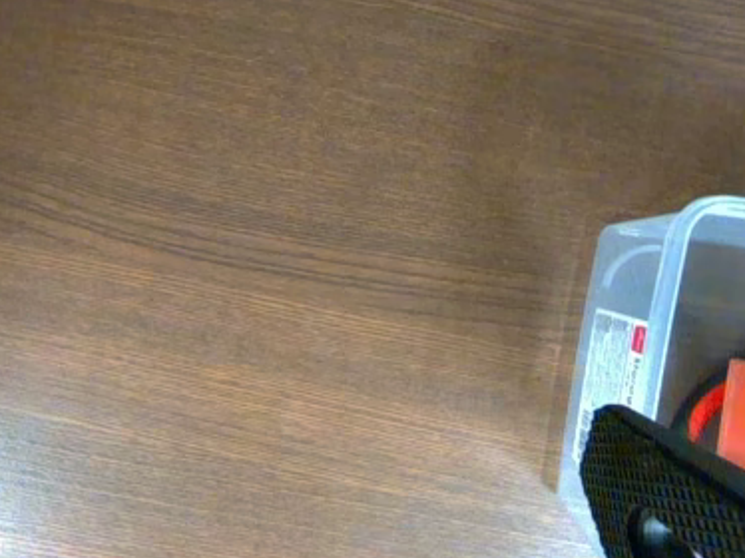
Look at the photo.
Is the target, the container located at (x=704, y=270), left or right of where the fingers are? right
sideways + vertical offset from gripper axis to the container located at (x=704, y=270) right by 239 mm, down by 116 mm
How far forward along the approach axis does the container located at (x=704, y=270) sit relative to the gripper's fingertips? 243 mm
